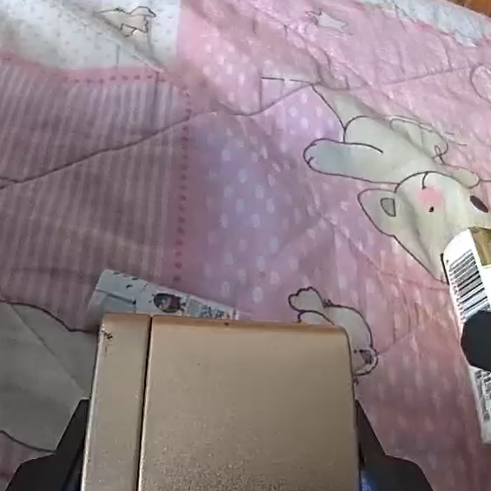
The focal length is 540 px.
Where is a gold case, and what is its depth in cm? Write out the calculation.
Position in the image: (224, 438)
Opposite edges: (86, 431), (358, 441)
Size in pixels = √((358 - 86)² + (441 - 431)²) = 272 px
Physical size ≈ 5.1 cm
Distance from the camera = focal length × physical size / size in pixels = 540 × 5.1 / 272 = 10.1 cm
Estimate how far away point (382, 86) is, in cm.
28.4
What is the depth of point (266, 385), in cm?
10.1
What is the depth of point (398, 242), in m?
0.218
